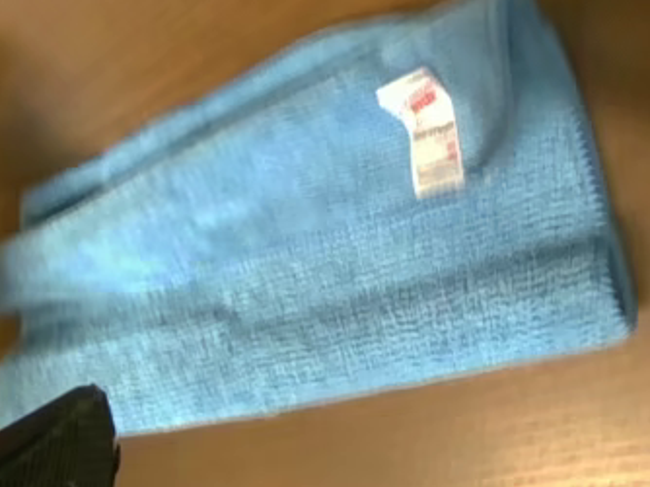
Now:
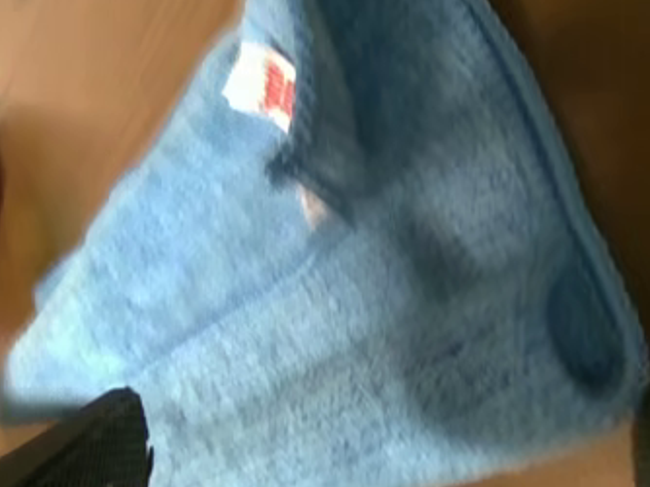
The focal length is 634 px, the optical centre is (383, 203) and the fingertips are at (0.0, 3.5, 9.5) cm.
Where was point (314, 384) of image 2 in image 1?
[403, 302]
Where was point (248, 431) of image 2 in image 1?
[335, 330]
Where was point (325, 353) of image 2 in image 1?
[410, 282]
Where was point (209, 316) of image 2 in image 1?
[282, 244]
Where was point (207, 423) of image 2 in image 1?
[271, 323]
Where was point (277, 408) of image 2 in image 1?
[365, 315]
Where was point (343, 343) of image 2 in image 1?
[430, 277]
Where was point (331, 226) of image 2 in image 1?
[437, 198]
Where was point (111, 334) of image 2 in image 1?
[166, 245]
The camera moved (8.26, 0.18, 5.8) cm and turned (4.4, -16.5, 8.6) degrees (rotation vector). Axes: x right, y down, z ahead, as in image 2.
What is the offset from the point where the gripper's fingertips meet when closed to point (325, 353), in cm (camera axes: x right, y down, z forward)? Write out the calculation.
Match in image 1: (410, 282)
Lens distortion: small
Without the rotation = (410, 282) rotated by (-4.4, 16.5, -8.6) degrees = (618, 319)
Shift in x = 618 - 325 = 293 px
Pixels from centre = 618 - 383 = 235 px
Depth = (focal length * move right - pixels from centre * move ahead) / shift = (634 * 8.26 - 235 * 5.8) / 293 = (5236.84 - 1363) / 293 = 3873.84 / 293 = 13.2 cm
Right of the camera = (x - centre x) * depth / focal length = (325 - 383) * 13.2 / 634 = -1.2 cm
Down from the camera = (y - centre y) * depth / focal length = (353 - 203) * 13.2 / 634 = 3.1 cm
Offset = (right, down, depth) - fingertips = (-1.2, 3.1, 13.2) - (0.0, 3.5, 9.5) = (-1.2, -0.4, 3.7) cm
Would closing now pinch that exact spot? no
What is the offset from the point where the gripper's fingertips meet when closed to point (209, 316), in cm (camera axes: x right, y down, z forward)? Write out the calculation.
Match in image 1: (282, 244)
Lens distortion: small
Without the rotation = (282, 244) rotated by (-4.4, 16.5, -8.6) degrees = (476, 294)
Shift in x = 476 - 209 = 267 px
Pixels from centre = 476 - 383 = 93 px
Depth = (focal length * move right - pixels from centre * move ahead) / shift = (634 * 8.26 - 93 * 5.8) / 267 = (5236.84 - 539.4) / 267 = 4697.44 / 267 = 17.6 cm
Right of the camera = (x - centre x) * depth / focal length = (209 - 383) * 17.6 / 634 = -4.8 cm
Down from the camera = (y - centre y) * depth / focal length = (316 - 203) * 17.6 / 634 = 3.1 cm
Offset = (right, down, depth) - fingertips = (-4.8, 3.1, 17.6) - (0.0, 3.5, 9.5) = (-4.8, -0.4, 8.1) cm
Would closing now pinch that exact spot? no
